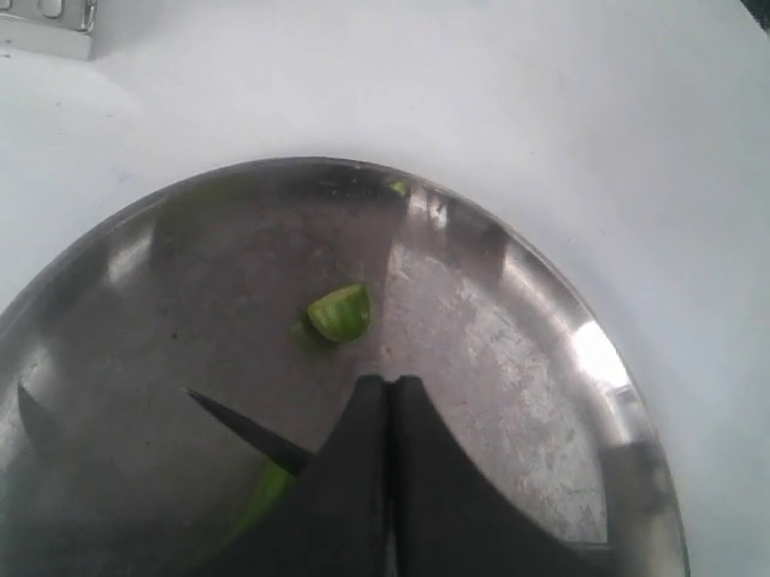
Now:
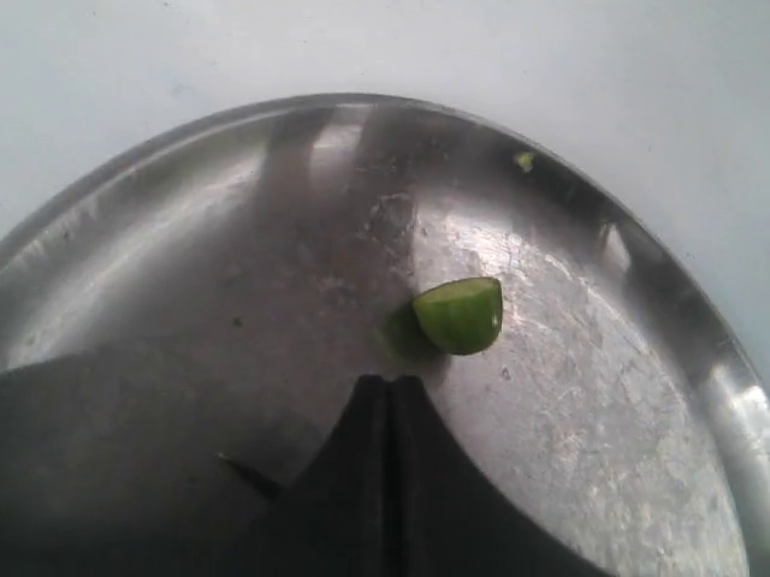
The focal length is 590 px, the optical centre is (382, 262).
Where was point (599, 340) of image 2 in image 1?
[472, 318]
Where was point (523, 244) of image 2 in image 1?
[406, 251]
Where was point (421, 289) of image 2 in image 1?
[318, 296]
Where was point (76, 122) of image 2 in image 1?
[49, 211]
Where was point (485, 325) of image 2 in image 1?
[355, 319]
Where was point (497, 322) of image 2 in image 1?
[366, 316]
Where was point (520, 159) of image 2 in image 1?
[395, 186]
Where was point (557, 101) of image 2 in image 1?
[445, 124]
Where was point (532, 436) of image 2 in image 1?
hidden
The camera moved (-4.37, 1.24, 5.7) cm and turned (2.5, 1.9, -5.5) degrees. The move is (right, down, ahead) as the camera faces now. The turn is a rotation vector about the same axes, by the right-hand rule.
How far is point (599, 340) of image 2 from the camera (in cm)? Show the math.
In image 1: (472, 318)
Lens distortion: small
Without the rotation = (472, 318) rotated by (-2.5, -1.9, 5.5) degrees = (446, 351)
Shift in x = 446 - 599 = -153 px
Pixels from centre = 446 - 382 = 64 px
Depth = (focal length * move right - pixels from centre * move ahead) / shift = (590 * (-4.37) - 64 * 5.7) / (-153) = (-2578.3 - 364.8) / (-153) = -2943.1 / (-153) = 19.2 cm
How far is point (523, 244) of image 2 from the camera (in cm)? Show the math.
In image 1: (406, 251)
Lens distortion: small
Without the rotation = (406, 251) rotated by (-2.5, -1.9, 5.5) degrees = (386, 278)
Shift in x = 386 - 523 = -137 px
Pixels from centre = 386 - 382 = 4 px
Depth = (focal length * move right - pixels from centre * move ahead) / shift = (590 * (-4.37) - 4 * 5.7) / (-137) = (-2578.3 - 22.8) / (-137) = -2601.1 / (-137) = 19.0 cm
